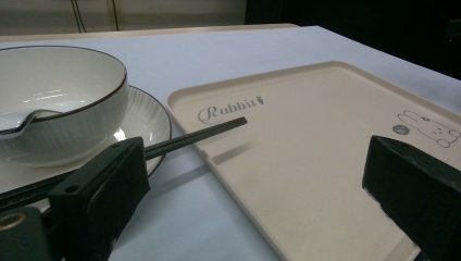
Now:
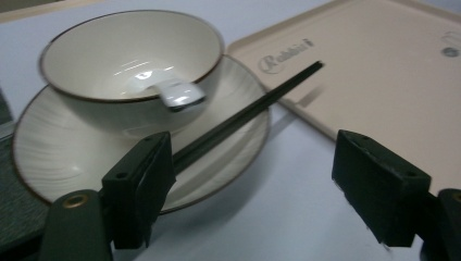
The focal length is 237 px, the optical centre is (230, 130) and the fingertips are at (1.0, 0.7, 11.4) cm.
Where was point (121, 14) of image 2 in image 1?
[32, 48]
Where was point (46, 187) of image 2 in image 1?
out of view
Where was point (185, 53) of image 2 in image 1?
[99, 90]
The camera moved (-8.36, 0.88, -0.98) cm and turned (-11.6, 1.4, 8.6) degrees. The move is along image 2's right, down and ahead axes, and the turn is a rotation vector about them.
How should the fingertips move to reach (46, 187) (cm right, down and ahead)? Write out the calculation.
Same point in image 1: out of view, so can't triangulate
Depth by eye ≈ 14.0 cm
Right of the camera = (x − centre x) × depth / focal length = (46 − 230) × 14.0 / 237 = -10.9 cm
Down from the camera = (y − centre y) × depth / focal length = (187 − 130) × 14.0 / 237 = 3.4 cm
Offset = (right, down, depth) − fingertips = (-10.9, 3.4, 14.0) − (1.0, 0.7, 11.4) = (-11.9, 2.7, 2.6) cm
Between the fingers? no
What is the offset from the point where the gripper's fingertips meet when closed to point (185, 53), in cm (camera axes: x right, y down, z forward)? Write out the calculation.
Same point in image 1: (99, 90)
Lens distortion: small
Without the rotation = (99, 90) rotated by (11.6, -1.4, -8.6) degrees = (76, 60)
Disparity in x = 76 − 185 = -109 px
Pixels from centre = 76 − 230 = -154 px
Depth = (focal length × move right − pixels from centre × move ahead) / disparity = (237 × (-8.36) − (-154) × (-0.98)) / (-109) = (-1981.32 − 150.92) / (-109) = -2132.24 / (-109) = 19.6 cm
Right of the camera = (x − centre x) × depth / focal length = (185 − 230) × 19.6 / 237 = -3.7 cm
Down from the camera = (y − centre y) × depth / focal length = (53 − 130) × 19.6 / 237 = -6.4 cm
Offset = (right, down, depth) − fingertips = (-3.7, -6.4, 19.6) − (1.0, 0.7, 11.4) = (-4.7, -7.1, 8.2) cm
Between the fingers? no
